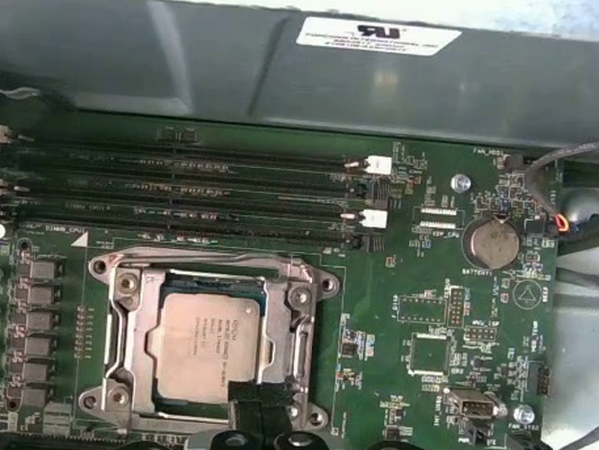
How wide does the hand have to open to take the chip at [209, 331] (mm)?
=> 40 millimeters
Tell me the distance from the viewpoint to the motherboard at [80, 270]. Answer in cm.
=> 21.6 centimeters
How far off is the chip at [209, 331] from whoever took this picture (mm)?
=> 209 millimeters
